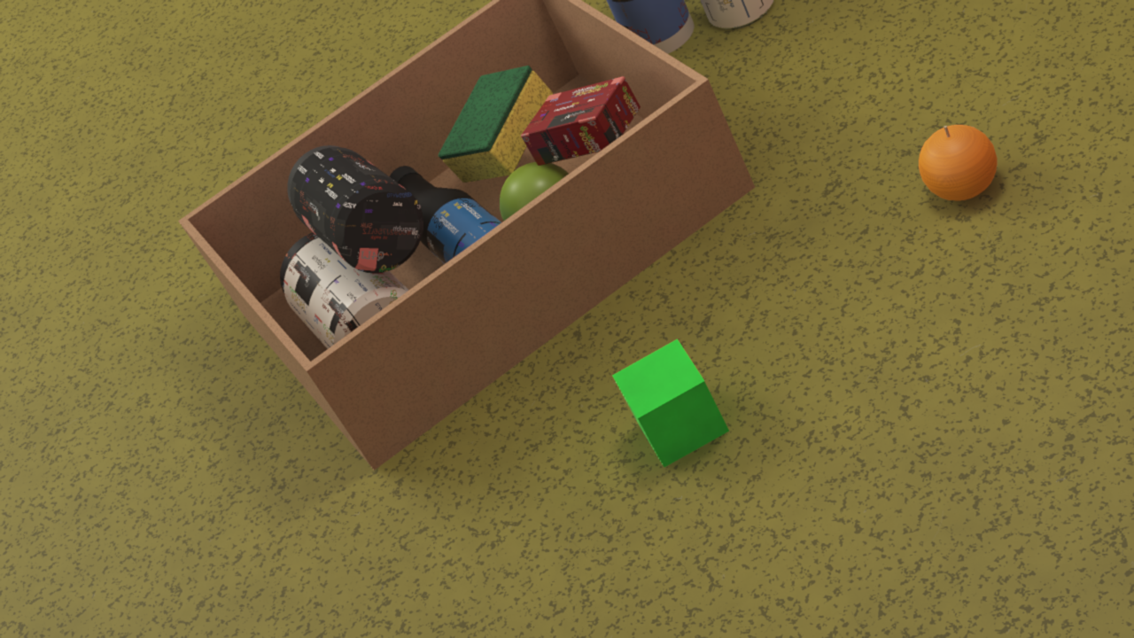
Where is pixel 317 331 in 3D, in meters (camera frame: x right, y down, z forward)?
(-0.211, 0.011, 1.670)

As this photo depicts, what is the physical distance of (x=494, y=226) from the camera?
1678 mm

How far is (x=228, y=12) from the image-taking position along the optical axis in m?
2.274

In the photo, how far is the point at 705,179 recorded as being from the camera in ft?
5.391

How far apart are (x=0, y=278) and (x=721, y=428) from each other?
0.916 meters

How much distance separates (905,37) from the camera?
174.0cm

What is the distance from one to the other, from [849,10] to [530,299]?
438 mm

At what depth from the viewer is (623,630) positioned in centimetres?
138.1

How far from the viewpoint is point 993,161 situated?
1.534 m

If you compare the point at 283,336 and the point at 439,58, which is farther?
the point at 439,58

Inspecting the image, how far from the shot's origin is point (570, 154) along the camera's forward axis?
1.670 meters

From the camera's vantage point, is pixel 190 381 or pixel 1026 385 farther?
pixel 190 381

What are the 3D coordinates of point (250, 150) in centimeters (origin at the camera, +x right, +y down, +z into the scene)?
(-32.7, -17.4, 203.8)

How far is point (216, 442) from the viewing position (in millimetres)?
1712

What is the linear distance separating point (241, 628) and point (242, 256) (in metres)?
0.402

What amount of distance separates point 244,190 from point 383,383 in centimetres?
29.7

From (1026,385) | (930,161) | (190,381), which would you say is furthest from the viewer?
(190,381)
